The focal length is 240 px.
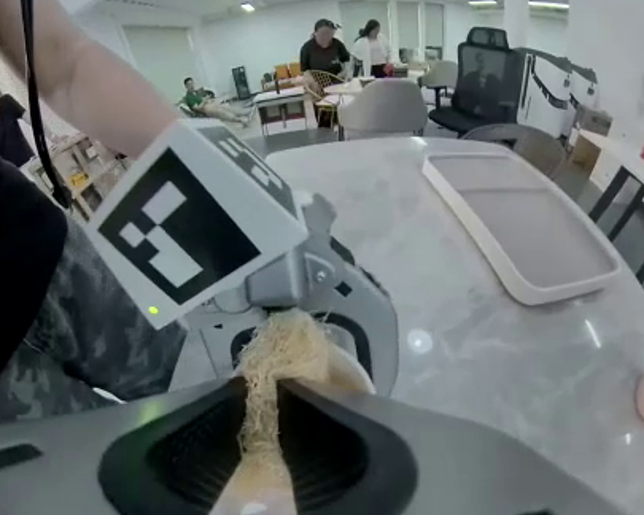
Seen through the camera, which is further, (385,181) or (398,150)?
(398,150)

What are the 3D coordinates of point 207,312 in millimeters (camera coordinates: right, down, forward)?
(-67, 33, 129)

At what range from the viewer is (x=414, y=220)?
0.353m

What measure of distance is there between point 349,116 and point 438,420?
4.206 feet

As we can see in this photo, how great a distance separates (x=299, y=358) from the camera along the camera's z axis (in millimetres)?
115

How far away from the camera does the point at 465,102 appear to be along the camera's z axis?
1.643 meters

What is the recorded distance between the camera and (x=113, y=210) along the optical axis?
6.9 centimetres

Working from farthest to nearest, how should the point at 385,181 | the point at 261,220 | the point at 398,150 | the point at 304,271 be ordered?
the point at 398,150 → the point at 385,181 → the point at 304,271 → the point at 261,220

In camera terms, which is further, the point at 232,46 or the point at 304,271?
the point at 232,46

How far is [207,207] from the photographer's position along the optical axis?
0.077 metres

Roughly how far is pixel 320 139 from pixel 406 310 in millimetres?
2550

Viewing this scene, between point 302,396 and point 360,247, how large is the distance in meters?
0.246

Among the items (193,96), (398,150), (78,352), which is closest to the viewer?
(78,352)

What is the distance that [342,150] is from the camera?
1.724 feet

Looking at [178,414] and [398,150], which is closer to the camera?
[178,414]

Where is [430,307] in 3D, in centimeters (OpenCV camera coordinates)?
(11.8, 5.3, 25.7)

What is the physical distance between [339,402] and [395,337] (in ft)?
0.217

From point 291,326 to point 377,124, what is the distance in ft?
3.974

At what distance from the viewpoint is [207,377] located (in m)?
0.204

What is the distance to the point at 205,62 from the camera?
387.7 centimetres

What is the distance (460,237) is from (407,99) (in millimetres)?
1002

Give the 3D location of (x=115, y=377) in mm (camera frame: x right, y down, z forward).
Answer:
(-311, 193, 261)

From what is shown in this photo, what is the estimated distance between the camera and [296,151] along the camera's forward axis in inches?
21.17
